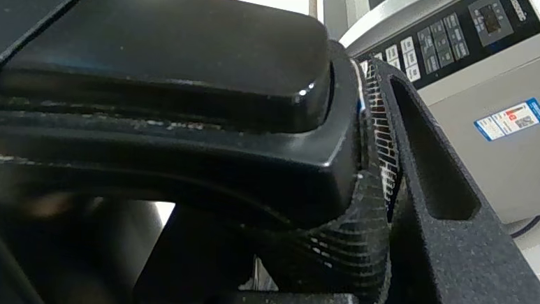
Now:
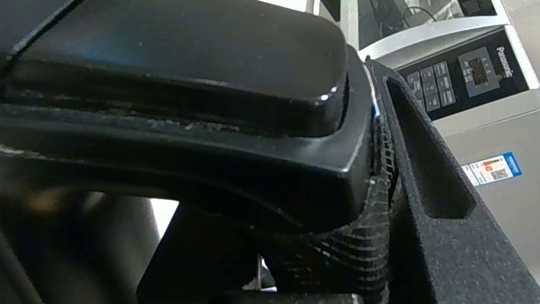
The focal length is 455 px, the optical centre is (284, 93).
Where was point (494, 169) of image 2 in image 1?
[518, 117]
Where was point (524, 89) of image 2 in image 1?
[539, 30]
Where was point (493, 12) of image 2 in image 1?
out of view
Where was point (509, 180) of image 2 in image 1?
[535, 127]
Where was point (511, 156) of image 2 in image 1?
[534, 102]
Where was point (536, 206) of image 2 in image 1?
out of view
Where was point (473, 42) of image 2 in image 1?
out of view
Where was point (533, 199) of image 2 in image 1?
out of view
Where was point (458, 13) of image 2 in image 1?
out of view
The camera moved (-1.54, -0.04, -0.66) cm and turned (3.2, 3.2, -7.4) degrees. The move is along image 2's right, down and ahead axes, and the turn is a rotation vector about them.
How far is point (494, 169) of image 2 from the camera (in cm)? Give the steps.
In image 1: (518, 117)
Lens distortion: small
Corrected for the turn = (518, 117) rotated by (-3.2, -3.2, 7.4) degrees = (482, 169)
Disparity in x = 482 - 494 = -12 px
Pixels from centre = 482 - 284 = 198 px
Depth = (focal length · move right - pixels from centre · move ahead) / disparity = (455 · (-1.54) - 198 · (-0.66)) / (-12) = (-700.7 - (-130.68)) / (-12) = -570.02 / (-12) = 47.5 cm
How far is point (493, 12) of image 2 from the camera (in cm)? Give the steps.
In image 1: out of view, so can't triangulate
Depth ≈ 49.4 cm
